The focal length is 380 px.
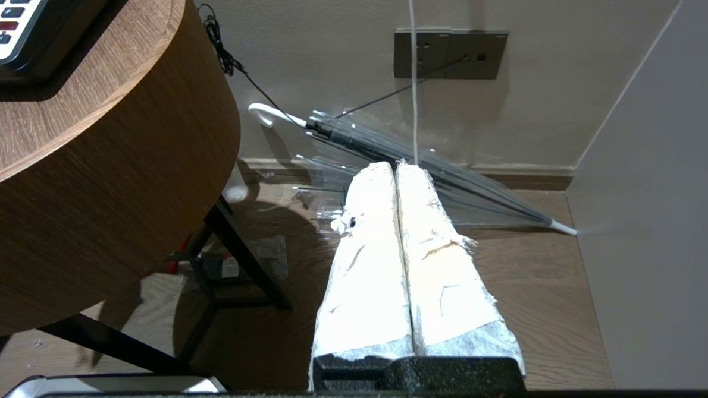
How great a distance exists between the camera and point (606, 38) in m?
0.57

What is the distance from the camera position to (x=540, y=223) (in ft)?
2.71

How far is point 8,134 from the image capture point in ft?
0.86

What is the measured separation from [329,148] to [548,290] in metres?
0.53

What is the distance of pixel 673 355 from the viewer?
1.679 ft

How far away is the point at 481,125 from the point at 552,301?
37.9 cm

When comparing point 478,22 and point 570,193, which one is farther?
point 570,193

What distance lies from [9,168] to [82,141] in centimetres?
4.1

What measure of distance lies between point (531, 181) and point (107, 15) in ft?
2.76

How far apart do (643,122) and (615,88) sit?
0.295 feet

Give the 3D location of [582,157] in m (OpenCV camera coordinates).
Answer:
(0.491, -0.089, 0.809)

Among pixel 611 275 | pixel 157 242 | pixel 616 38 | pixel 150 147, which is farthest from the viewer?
pixel 611 275

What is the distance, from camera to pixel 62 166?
0.814 ft

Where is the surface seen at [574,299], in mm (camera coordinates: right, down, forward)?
(440, 200, 751)

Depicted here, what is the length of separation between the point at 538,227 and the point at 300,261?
535 mm

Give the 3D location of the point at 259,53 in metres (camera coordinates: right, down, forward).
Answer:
(-0.164, -0.252, 0.666)

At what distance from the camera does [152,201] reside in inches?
12.59

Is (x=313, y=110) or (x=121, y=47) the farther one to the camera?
(x=313, y=110)

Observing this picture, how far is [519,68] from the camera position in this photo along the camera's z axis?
2.092 ft

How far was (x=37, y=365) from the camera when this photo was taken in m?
0.77

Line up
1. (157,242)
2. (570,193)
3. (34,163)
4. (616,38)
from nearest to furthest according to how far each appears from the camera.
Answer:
(34,163) < (157,242) < (616,38) < (570,193)

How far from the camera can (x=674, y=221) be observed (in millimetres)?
514

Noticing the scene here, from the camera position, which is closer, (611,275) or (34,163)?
(34,163)
